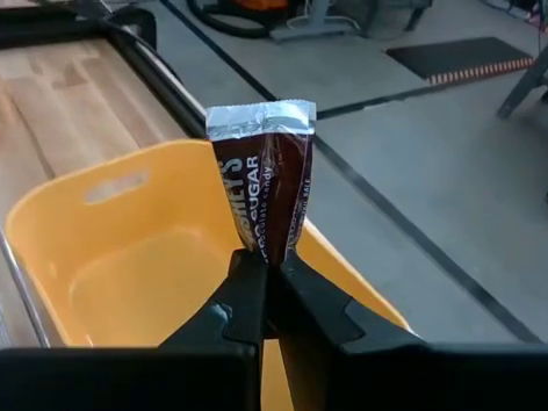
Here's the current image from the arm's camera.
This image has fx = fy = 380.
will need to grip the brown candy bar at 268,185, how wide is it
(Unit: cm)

2.2

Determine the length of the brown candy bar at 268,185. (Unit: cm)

3.8

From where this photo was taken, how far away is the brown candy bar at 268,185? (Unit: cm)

9.4

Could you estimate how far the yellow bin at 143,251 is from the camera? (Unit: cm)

28.3

